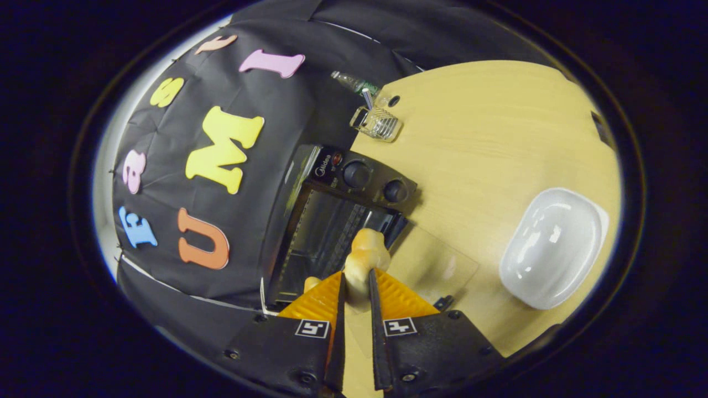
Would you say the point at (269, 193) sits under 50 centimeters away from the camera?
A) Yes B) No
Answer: B) No
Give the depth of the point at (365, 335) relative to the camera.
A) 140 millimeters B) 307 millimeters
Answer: B) 307 millimeters
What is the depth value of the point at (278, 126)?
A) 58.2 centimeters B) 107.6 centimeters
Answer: A) 58.2 centimeters
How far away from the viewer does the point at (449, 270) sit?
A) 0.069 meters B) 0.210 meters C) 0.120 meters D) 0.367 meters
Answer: B) 0.210 meters
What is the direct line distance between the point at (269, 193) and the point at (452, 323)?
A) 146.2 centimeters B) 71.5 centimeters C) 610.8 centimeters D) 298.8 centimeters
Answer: B) 71.5 centimeters
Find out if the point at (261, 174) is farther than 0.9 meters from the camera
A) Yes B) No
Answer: B) No
